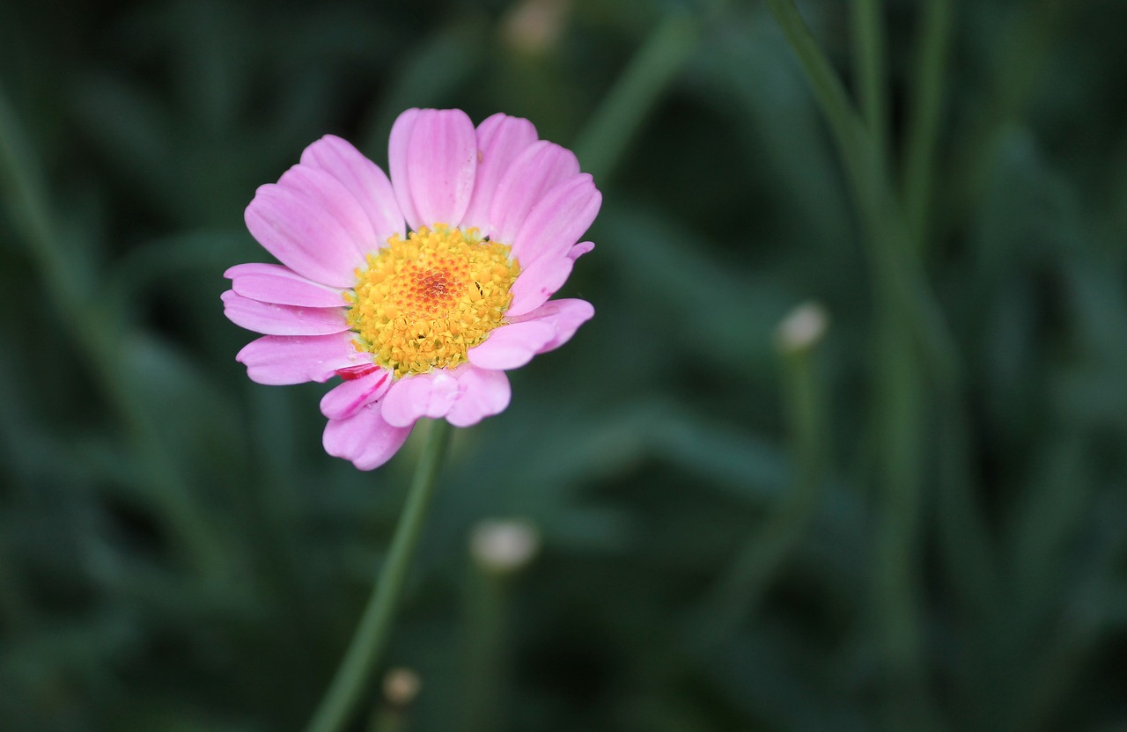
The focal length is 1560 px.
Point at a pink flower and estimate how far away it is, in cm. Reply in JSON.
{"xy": [413, 274], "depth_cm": 14.8}
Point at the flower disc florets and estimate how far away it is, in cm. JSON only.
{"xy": [430, 298], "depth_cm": 14.4}
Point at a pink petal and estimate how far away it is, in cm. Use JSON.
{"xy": [298, 358], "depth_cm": 13.7}
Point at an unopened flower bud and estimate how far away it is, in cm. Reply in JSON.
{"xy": [504, 544], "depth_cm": 17.1}
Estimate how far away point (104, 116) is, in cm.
25.3
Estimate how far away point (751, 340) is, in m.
0.221
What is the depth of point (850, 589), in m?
0.211
